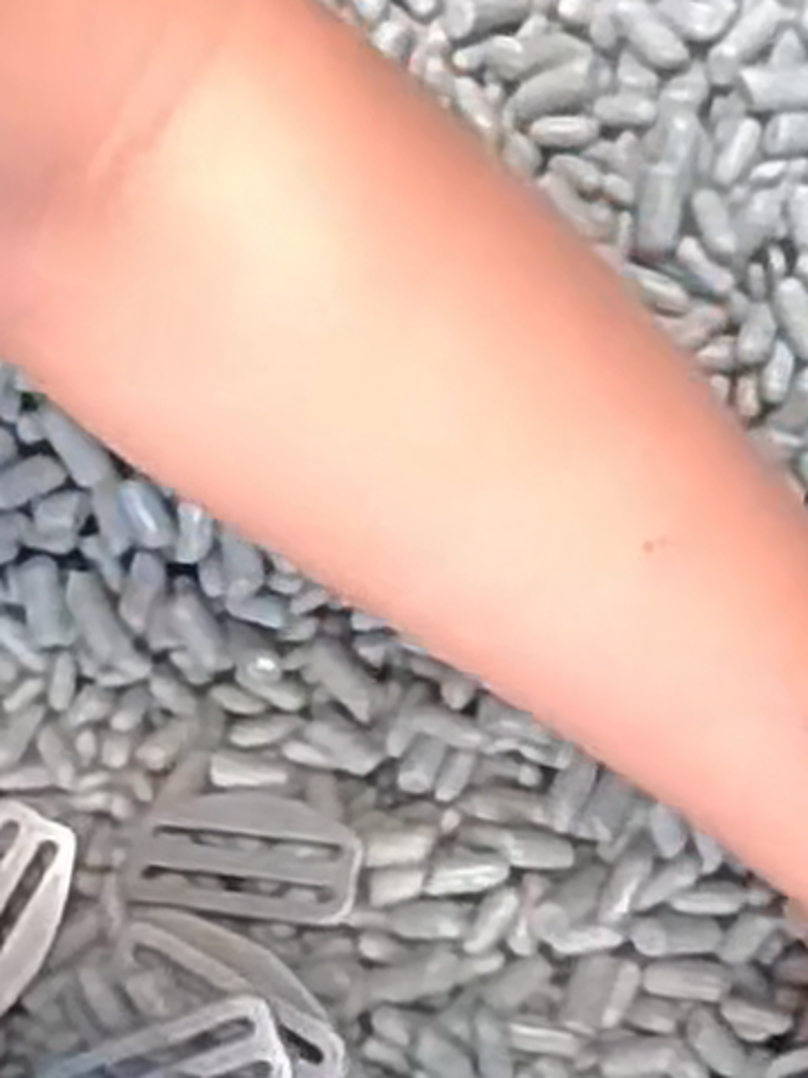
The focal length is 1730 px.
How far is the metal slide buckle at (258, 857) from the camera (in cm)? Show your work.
Opposite edges: (129, 838), (362, 869)
True size ≈ 5.5 cm
Size in the image = sqrt((362 - 129)^2 + (869 - 838)^2) = 235 px
Depth = focal length * true size / size in the image = 1730 * 5.5 / 235 = 40.5 cm
